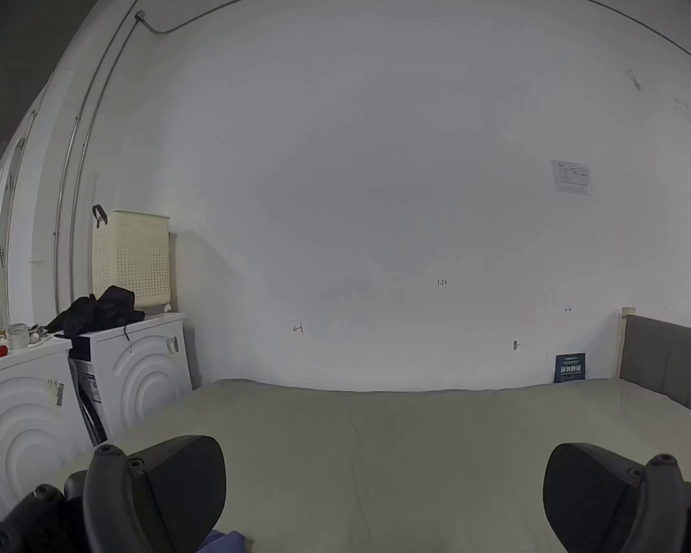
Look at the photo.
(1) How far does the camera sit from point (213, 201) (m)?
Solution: 1.36
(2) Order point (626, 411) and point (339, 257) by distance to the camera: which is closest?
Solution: point (626, 411)
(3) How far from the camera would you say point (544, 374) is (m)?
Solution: 1.03
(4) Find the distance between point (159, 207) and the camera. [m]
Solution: 1.44
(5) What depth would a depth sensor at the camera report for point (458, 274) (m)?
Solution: 1.12
